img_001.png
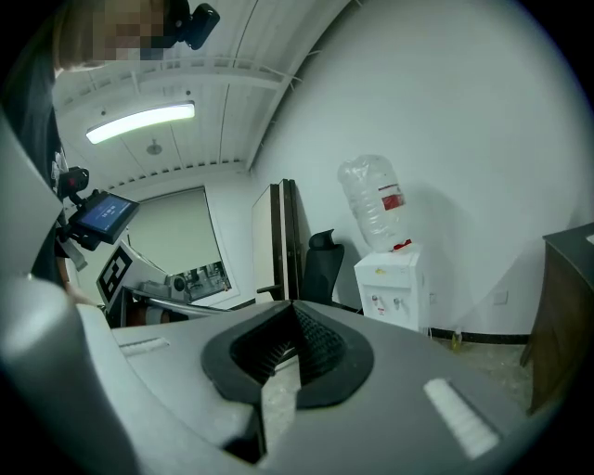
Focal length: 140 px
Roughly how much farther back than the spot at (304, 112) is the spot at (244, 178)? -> ~1.42m.
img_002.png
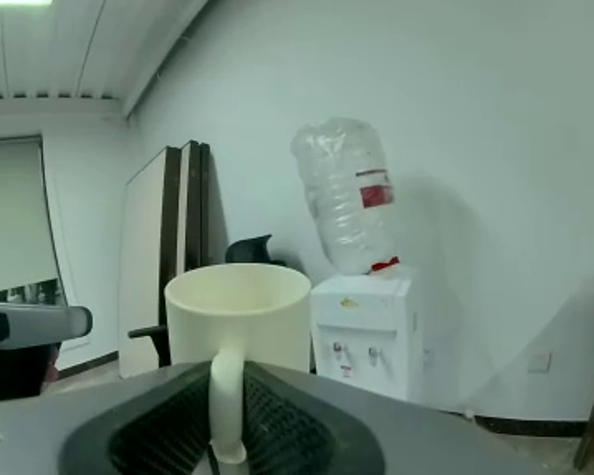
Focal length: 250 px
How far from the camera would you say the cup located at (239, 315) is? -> ~0.10m.
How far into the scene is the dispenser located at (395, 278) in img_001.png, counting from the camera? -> ~0.48m.
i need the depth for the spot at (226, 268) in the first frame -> ~2.28m.
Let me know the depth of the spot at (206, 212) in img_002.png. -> ~1.51m.
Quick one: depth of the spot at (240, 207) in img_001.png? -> ~2.51m.
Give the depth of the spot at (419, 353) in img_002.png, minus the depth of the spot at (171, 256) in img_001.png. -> -1.21m.
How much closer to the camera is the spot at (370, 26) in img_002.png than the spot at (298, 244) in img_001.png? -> 0.65m.
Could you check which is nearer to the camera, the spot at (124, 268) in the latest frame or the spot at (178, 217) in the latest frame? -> The spot at (178, 217) in the latest frame.
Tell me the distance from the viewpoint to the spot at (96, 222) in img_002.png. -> ~1.90m.
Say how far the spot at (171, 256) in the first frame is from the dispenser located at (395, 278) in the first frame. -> ~3.01m.
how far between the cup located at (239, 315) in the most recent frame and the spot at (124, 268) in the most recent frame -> ~2.03m.
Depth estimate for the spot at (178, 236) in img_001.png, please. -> ~2.07m.
